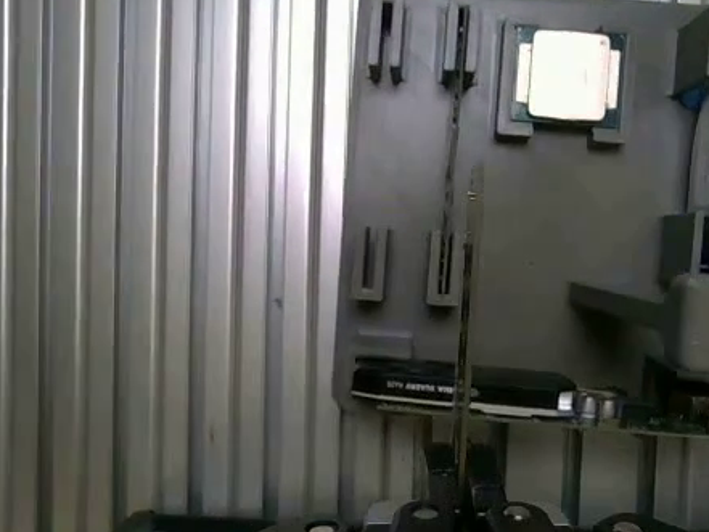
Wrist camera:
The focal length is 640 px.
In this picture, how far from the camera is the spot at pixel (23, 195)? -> 342 millimeters
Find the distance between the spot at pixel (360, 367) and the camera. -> 258 millimeters
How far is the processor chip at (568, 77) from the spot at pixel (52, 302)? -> 285 millimeters
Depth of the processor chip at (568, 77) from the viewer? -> 296 millimeters
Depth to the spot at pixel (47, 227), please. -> 342 millimeters
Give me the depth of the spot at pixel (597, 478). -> 320 millimeters
